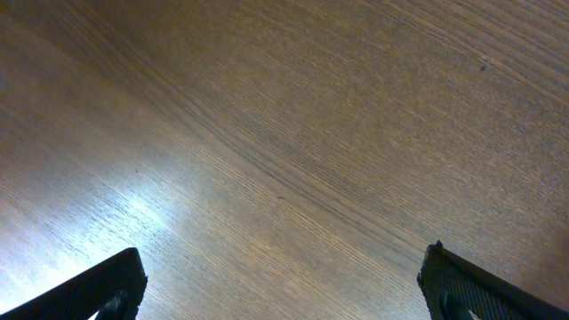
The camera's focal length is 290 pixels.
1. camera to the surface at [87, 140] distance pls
The depth is 31.0 cm.
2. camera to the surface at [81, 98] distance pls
The depth is 30.7 cm.
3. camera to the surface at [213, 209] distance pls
The depth is 28.1 cm.
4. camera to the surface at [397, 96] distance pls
The depth is 23.3 cm.
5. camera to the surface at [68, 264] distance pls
The depth is 33.5 cm.
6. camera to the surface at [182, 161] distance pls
The depth is 28.5 cm.
